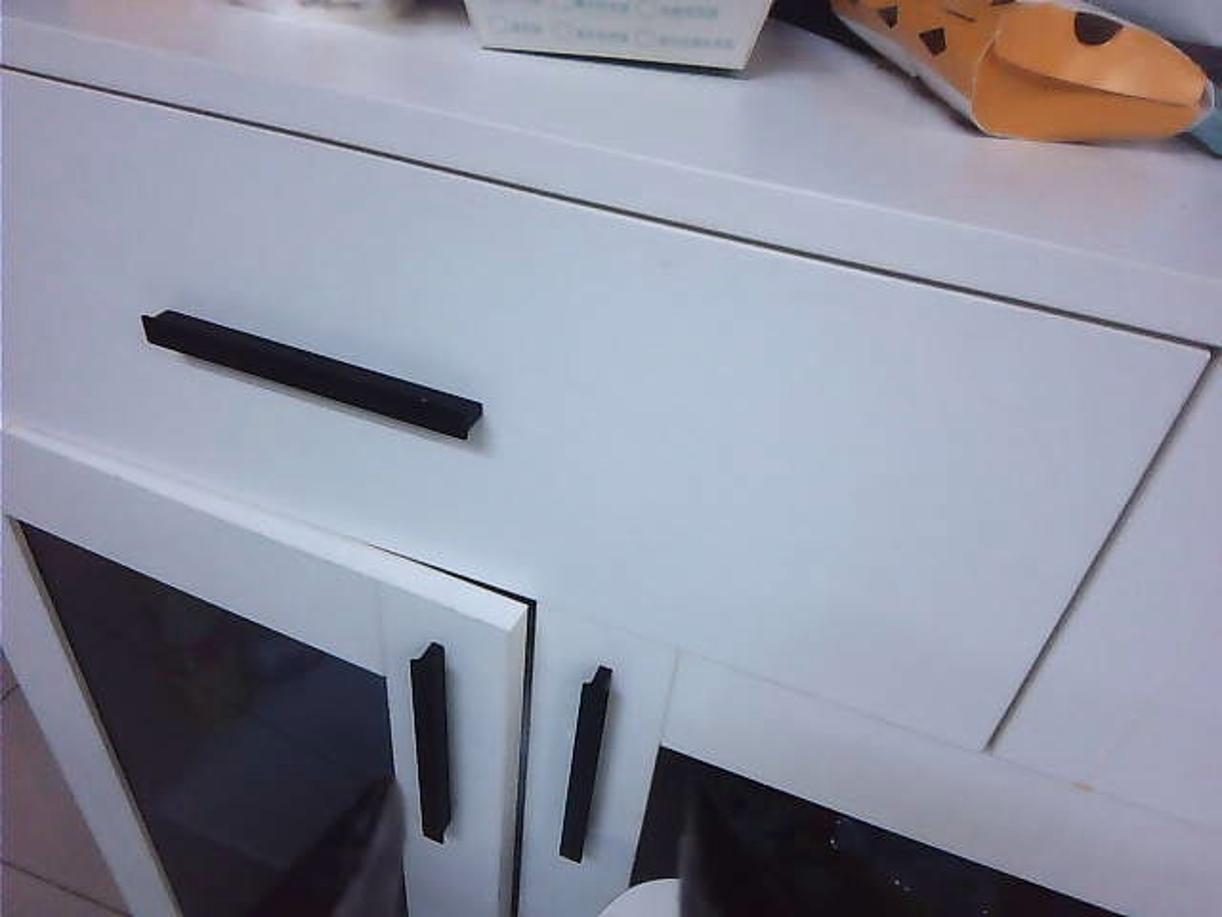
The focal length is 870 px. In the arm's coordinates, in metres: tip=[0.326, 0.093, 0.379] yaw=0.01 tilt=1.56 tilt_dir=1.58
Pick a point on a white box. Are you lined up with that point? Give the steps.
White box: pixel (611, 29)
Spot straight below the gripper: (540, 811)
Gap right in the image ≈ -0.005 m, ignoring height (the point only appears right of the landing spot because of the viewpoint)
Gap up in the image ≈ 0.311 m
Image right, in the arm's axes = (cos(yaw), sin(yaw)) = (cos(0.01), sin(0.01)) = (1.000, 0.010)
Image up, in the arm's axes = (-sin(yaw), cos(yaw)) = (-0.010, 1.000)
Move = gap right × image right + gap up × image up = -0.005 × (1.000, 0.010) + 0.311 × (-0.010, 1.000) = (-0.008, 0.311) m
New position = tip + move = (0.326, 0.093) + (-0.008, 0.311) = (0.318, 0.404) m
Distance to move = √((-0.008)² + 0.311²) = 0.311 m
Lined up (within 0.02 m)? 0.311 ≥ 0.02, so no
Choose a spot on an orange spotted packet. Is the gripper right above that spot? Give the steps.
Orange spotted packet: pixel (1032, 69)
Spot straight below the gripper: (540, 811)
Gap right in the image ≈ 0.141 m
Gap up in the image ≈ 0.267 m
Image right, in the arm's axes = (cos(yaw), sin(yaw)) = (cos(0.01), sin(0.01)) = (1.000, 0.010)
Image up, in the arm's axes = (-sin(yaw), cos(yaw)) = (-0.010, 1.000)
Move = gap right × image right + gap up × image up = 0.141 × (1.000, 0.010) + 0.267 × (-0.010, 1.000) = (0.138, 0.268) m
New position = tip + move = (0.326, 0.093) + (0.138, 0.268) = (0.464, 0.361) m
Distance to move = √(0.138² + 0.268²) = 0.301 m
Lined up (within 0.02 m)? 0.301 ≥ 0.02, so no
